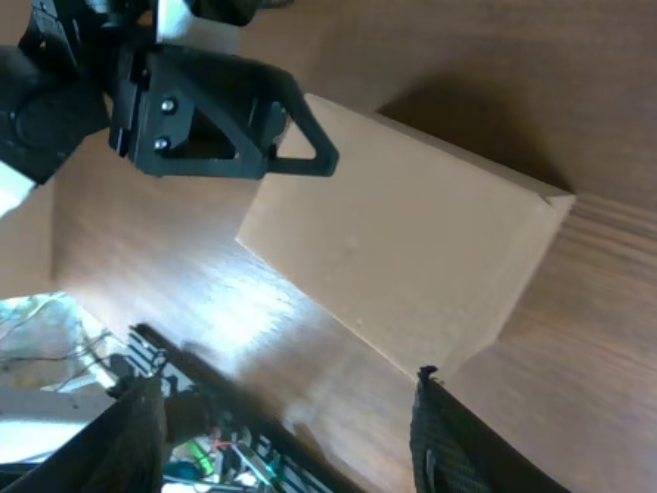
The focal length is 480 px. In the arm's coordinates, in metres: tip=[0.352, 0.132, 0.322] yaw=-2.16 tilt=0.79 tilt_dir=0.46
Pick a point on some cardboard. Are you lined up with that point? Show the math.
Cardboard: pixel (409, 239)
Where the gripper would land if it went straight down: (594, 251)
Offset right in the picture ~ -0.089 m
Offset up in the picture ~ 0.010 m
Picture right, in the arm's axes = (cos(yaw), sin(yaw)) = (cos(-2.16), sin(-2.16)) = (-0.556, -0.831)
Picture up, in the arm's axes = (-sin(yaw), cos(yaw)) = (0.831, -0.556)
Move = offset right * picture right + offset up * picture up = -0.089 * (-0.556, -0.831) + 0.010 * (0.831, -0.556) = (0.058, 0.068) m
New position = tip + move = (0.352, 0.132) + (0.058, 0.068) = (0.410, 0.200) m
Length of the move = sqrt(0.058**2 + 0.068**2) = 0.089 m
Lined up (within 0.02 m)? 0.089 >= 0.02, so no
